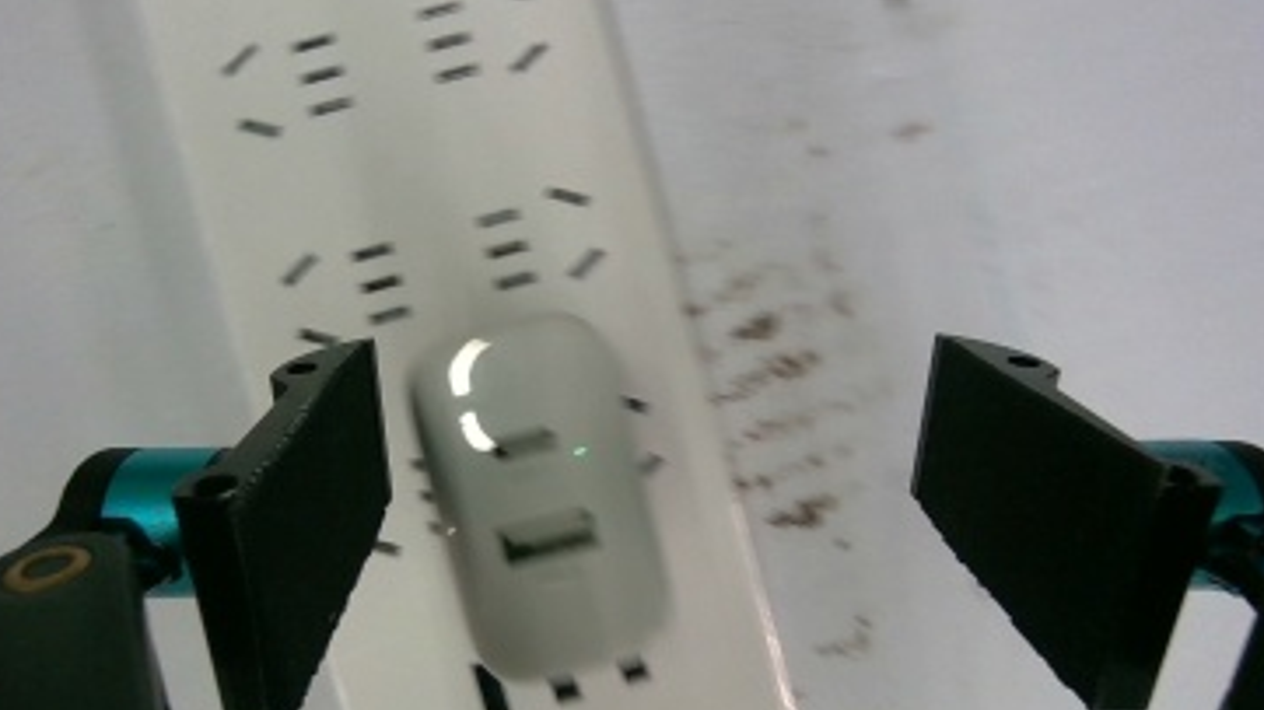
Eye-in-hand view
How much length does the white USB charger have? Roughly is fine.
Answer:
Approximately 3in.
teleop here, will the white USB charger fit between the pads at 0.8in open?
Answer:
No.
